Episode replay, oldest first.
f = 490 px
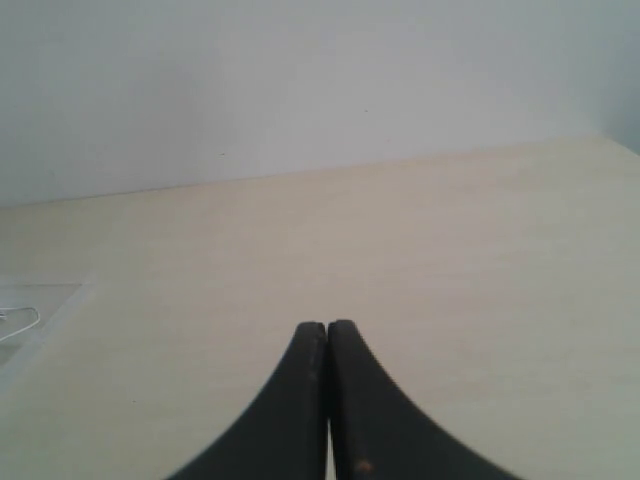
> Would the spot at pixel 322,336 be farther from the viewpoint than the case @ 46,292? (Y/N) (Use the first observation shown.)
N.
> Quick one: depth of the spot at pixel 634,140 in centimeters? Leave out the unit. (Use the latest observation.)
70.1
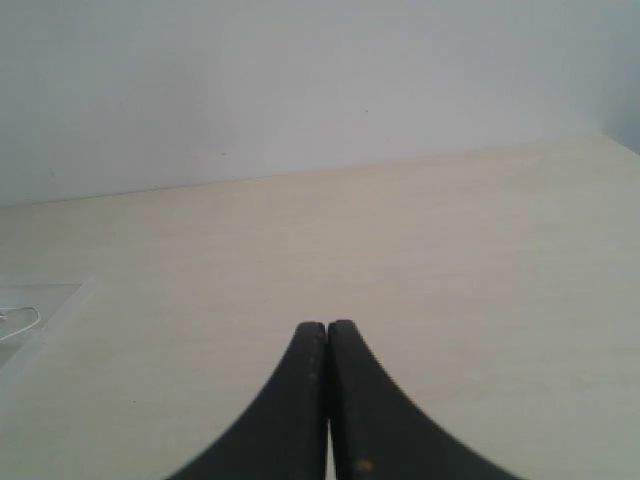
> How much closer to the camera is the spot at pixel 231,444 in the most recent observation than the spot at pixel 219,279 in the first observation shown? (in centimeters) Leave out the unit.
43.0
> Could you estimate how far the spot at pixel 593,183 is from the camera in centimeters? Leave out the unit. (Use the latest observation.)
58.4
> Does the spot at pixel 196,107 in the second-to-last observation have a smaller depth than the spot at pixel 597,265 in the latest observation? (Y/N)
N.
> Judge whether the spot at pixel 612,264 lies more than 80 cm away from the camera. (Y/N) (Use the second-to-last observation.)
N.
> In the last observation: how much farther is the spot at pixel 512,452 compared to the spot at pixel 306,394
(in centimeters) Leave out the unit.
21.4
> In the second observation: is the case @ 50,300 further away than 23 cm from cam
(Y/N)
Y.
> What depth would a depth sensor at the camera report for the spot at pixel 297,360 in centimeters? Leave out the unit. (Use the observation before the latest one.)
9.6
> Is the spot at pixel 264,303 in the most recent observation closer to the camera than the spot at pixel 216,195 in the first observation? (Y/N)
Y.
